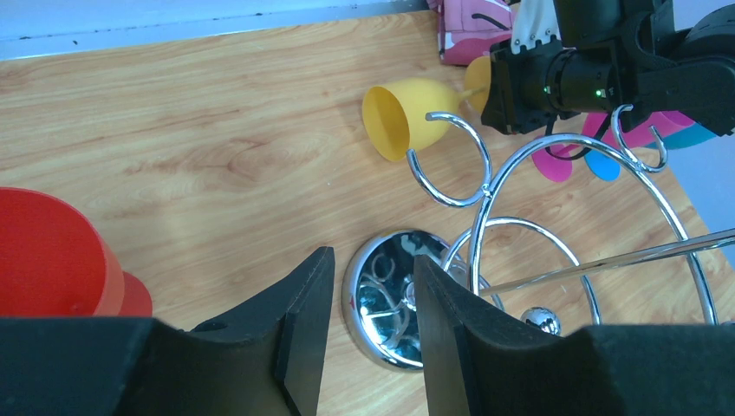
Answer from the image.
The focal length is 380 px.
Query: If I slice the image with a vertical cut through the gripper, which piece, left or right, would not contain the rack hook seen at [446, 156]?
[A] left
[B] right
Result: A
Query: Measuring the rack hook seen at [446, 156]'s sideways offset from the gripper along the camera's left-to-right axis, is it negative or positive?
[A] positive
[B] negative
Result: A
